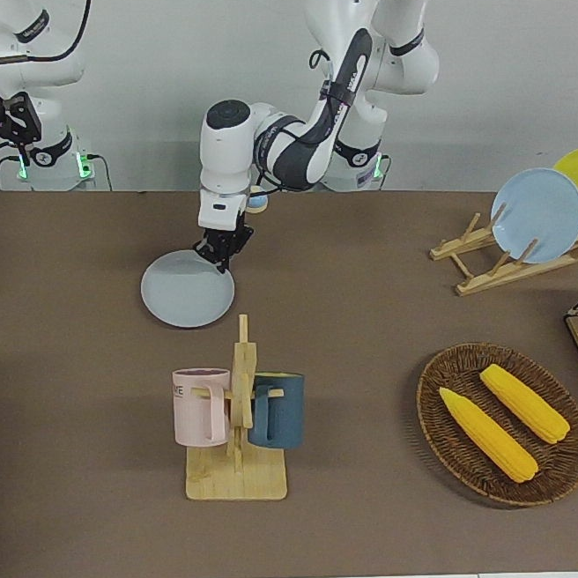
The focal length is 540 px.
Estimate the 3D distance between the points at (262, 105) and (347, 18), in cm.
18.1
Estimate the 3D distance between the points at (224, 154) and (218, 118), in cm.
5.5
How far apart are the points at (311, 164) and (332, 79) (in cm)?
13.0
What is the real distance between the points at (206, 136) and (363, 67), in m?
0.27
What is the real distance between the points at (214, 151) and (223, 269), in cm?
29.7
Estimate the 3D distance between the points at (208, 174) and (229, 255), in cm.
21.6
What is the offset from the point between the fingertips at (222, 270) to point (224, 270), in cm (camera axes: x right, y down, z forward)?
0.3, 0.0, -0.5
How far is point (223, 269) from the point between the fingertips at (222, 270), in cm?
1.8
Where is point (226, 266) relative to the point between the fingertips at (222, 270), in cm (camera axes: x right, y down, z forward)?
0.7, -0.6, -1.9
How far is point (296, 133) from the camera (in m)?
0.86
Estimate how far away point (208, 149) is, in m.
0.86
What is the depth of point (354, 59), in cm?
81.9
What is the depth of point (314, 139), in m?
0.84
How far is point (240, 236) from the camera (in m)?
1.07
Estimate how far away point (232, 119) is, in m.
0.83
